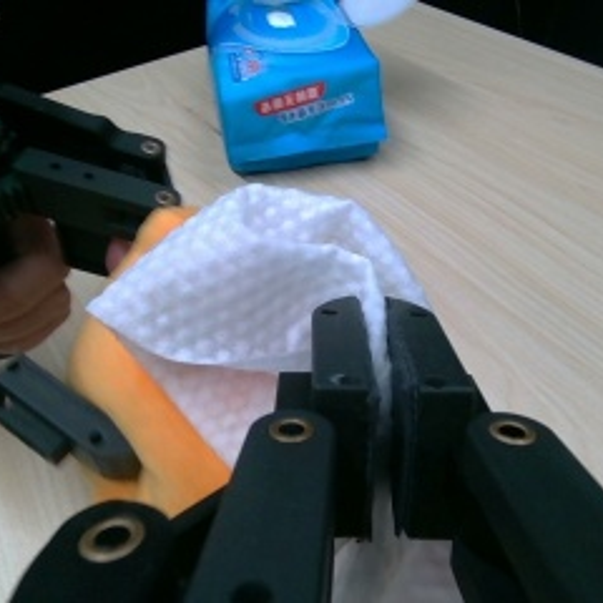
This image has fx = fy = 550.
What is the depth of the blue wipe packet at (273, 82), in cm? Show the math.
Physical size: about 10.5 cm
Edges: (218, 89), (377, 70)
Apparent size = sqrt((377 - 218)^2 + (89 - 70)^2) = 160 px
Depth = focal length * physical size / apparent size = 550 * 10.5 / 160 = 36.1 cm
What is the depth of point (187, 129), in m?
0.440
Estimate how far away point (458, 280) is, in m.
0.311
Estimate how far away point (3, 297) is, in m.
0.185
